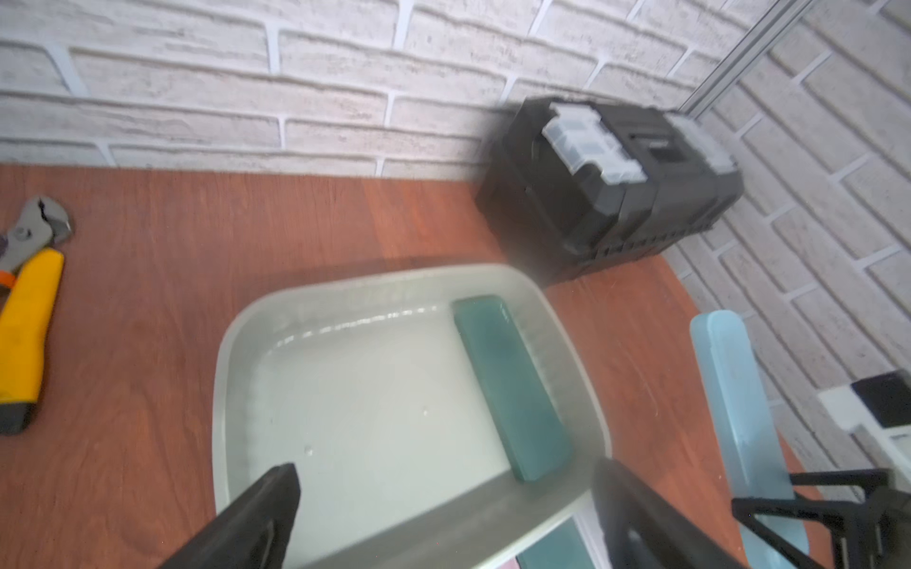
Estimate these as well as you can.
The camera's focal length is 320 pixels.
Which way is the box seen at <227, 394> from the fingertips, left or right, and how far?
Options: left: 0.17 m | right: 0.17 m
left: 0.17 m
how far ahead of the gripper tips is the box seen at <227, 394> along its axis
Options: 0.50 m | 0.25 m | 0.13 m | 0.06 m
0.13 m
